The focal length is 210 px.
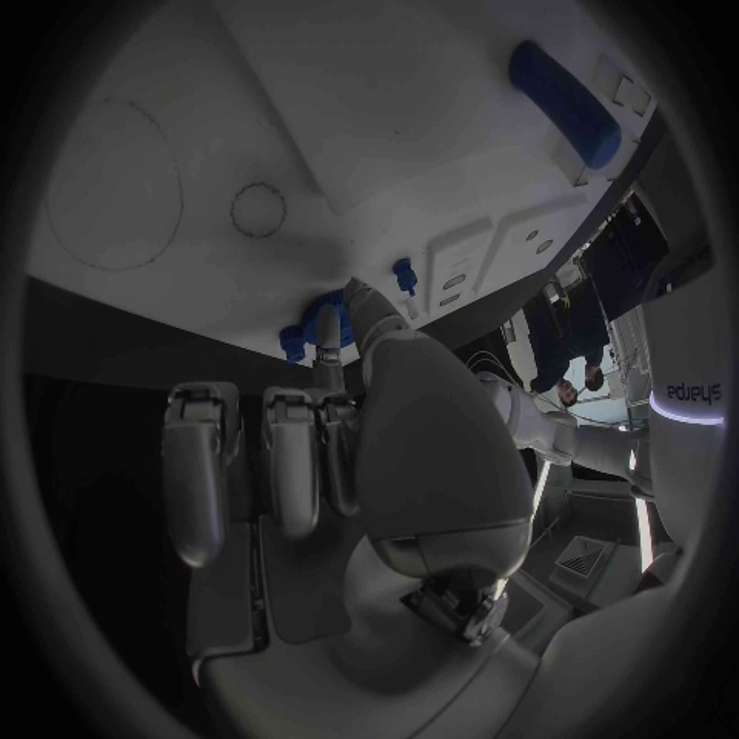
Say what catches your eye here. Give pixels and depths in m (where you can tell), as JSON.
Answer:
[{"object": "small blue peg", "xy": [405, 276], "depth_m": 0.138}, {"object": "blue cylinder", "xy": [565, 103]}, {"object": "white task board", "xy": [385, 139], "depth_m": 0.050}]

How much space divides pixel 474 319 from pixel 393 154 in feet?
1.297

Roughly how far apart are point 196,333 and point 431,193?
16.2cm

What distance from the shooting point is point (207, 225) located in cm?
6.1

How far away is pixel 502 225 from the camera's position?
125mm

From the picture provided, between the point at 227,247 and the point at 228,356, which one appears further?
the point at 228,356

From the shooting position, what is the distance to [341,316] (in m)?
0.147

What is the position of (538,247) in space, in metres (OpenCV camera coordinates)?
(0.188, -0.106, 0.161)

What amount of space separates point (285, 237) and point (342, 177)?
4.2cm

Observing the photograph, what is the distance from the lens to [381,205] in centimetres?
9.0

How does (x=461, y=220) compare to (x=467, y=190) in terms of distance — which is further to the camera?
(x=461, y=220)

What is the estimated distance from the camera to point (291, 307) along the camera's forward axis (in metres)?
0.138

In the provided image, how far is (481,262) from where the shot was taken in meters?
0.171

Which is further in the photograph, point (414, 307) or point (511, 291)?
point (511, 291)

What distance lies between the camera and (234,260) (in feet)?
0.273

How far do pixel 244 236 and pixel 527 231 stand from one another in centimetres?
20.7

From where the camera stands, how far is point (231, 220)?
0.066m

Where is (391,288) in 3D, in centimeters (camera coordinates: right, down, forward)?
(2.3, -5.5, 16.9)
